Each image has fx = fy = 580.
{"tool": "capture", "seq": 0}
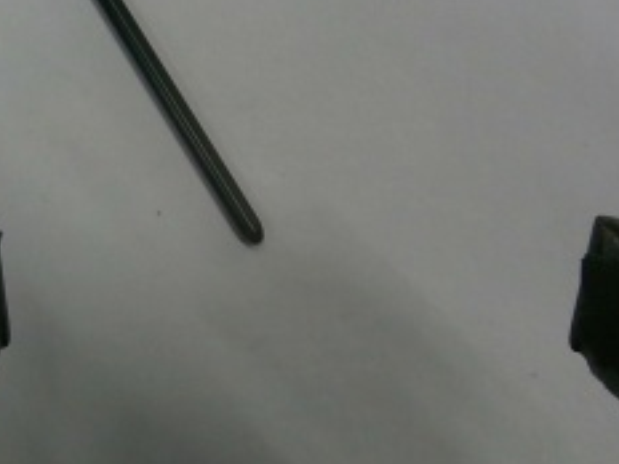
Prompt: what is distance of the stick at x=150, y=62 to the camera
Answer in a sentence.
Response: In this image, the depth of the stick at x=150, y=62 is roughly 0.144 meters.

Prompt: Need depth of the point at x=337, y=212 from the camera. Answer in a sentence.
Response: Along the camera's viewing axis, the point at x=337, y=212 is 0.149 meters out.

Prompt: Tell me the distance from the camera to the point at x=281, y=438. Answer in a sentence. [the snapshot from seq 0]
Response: The camera is separated from the point at x=281, y=438 by 0.142 meters.

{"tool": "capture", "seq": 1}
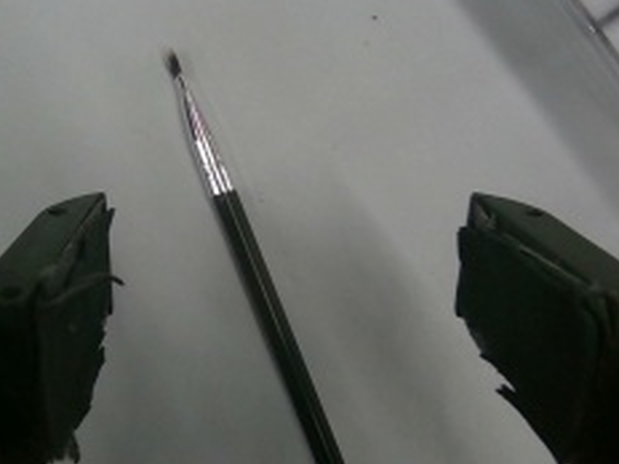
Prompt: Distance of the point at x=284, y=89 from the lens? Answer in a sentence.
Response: The camera depth at the point at x=284, y=89 is 0.138 meters.

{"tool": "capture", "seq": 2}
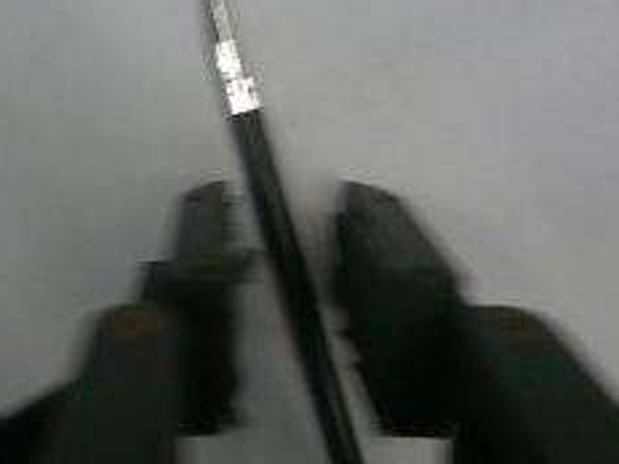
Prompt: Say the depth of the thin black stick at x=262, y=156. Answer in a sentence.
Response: The z-distance from the camera to the thin black stick at x=262, y=156 is 0.109 meters.

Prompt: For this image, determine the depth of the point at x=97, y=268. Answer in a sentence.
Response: The point at x=97, y=268 lies at roughly 0.106 meters from the camera.

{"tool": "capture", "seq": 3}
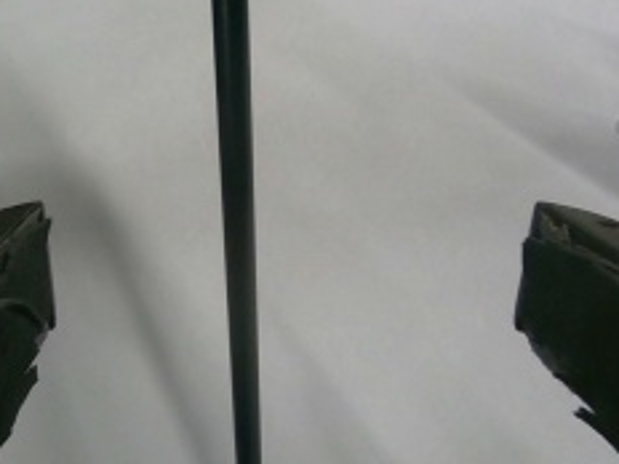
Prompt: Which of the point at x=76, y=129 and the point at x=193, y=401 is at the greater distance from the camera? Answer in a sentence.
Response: Of the point at x=76, y=129 and the point at x=193, y=401, the more distant from the viewpoint is the point at x=76, y=129.

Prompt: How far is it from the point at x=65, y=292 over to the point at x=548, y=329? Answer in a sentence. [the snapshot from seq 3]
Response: The point at x=65, y=292 and the point at x=548, y=329 sit about 0.188 meters from each other.

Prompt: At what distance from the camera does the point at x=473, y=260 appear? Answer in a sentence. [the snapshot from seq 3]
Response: In camera coordinates, the point at x=473, y=260 has a depth of 0.214 meters.

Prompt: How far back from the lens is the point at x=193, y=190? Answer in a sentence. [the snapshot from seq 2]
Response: The depth of the point at x=193, y=190 is 0.107 meters.

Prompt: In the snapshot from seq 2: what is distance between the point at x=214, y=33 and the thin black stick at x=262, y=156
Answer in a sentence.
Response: The estimated distance from the thin black stick at x=262, y=156 to the point at x=214, y=33 is 0.025 meters.

